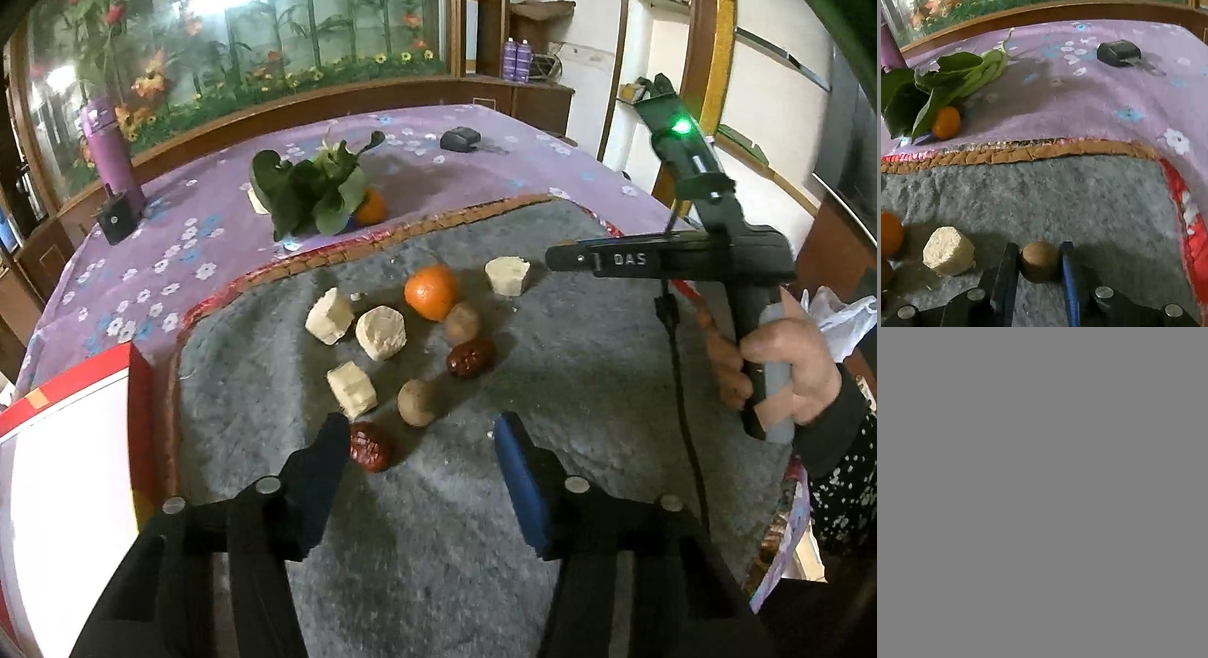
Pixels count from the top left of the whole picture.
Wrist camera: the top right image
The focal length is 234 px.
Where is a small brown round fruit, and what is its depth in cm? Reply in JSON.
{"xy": [1040, 266], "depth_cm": 10.5}
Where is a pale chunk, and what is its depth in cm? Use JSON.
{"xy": [948, 256], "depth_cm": 11.8}
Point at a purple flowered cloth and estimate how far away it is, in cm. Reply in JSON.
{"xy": [1201, 112], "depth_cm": 17.8}
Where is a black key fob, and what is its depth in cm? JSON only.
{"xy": [1118, 52], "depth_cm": 24.7}
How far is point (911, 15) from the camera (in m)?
0.949
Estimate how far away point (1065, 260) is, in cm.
10.2
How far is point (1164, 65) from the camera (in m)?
0.247
